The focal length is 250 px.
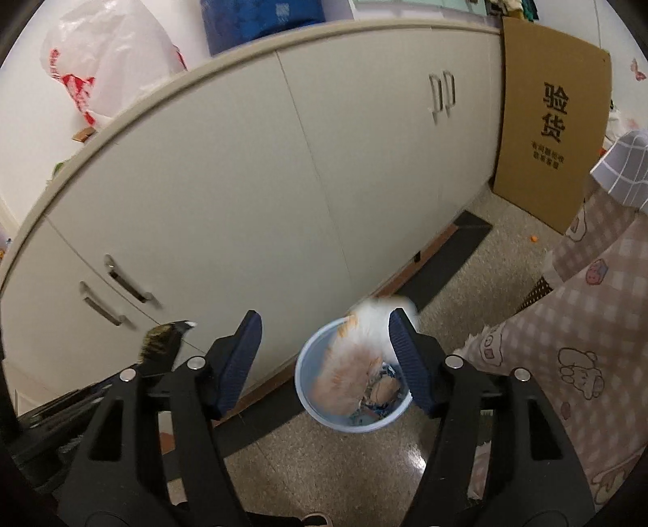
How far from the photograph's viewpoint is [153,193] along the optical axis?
257 millimetres

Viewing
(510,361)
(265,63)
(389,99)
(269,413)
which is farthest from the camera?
(269,413)

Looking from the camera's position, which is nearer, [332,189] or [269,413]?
[332,189]

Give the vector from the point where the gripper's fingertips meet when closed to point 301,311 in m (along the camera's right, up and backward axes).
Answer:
(-0.059, -0.109, -0.455)

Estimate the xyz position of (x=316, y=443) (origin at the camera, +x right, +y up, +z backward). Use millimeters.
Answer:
(-25, -550, -556)

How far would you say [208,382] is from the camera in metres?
0.067

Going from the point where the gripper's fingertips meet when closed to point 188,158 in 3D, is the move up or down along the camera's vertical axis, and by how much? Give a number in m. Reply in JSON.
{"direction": "up", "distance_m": 0.151}

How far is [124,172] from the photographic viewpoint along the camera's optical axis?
0.716ft

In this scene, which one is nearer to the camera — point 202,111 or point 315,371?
point 202,111

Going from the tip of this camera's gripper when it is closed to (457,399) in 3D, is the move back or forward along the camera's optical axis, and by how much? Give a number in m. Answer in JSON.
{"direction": "back", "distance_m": 0.074}

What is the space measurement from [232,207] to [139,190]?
0.464 ft

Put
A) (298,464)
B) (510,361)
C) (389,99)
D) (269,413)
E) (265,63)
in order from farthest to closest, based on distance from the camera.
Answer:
(269,413), (298,464), (389,99), (265,63), (510,361)

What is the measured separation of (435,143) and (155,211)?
2.050 ft

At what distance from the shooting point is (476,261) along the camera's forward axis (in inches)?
31.39

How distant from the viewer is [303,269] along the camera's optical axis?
0.512 metres

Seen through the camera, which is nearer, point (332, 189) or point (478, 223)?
point (332, 189)

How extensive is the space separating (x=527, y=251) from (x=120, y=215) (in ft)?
3.878

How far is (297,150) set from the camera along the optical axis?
1.173ft

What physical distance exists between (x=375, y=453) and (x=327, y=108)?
0.798 meters

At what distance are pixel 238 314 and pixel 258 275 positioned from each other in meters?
0.098

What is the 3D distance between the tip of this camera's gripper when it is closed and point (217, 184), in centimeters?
26.6

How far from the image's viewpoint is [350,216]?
0.510m

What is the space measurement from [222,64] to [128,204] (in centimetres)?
21.0

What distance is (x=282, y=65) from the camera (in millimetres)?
266

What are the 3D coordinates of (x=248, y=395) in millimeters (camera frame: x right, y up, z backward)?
(-241, -456, -666)

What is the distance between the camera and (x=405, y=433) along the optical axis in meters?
0.521

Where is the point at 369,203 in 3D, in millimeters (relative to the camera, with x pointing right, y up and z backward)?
(95, 100, -527)
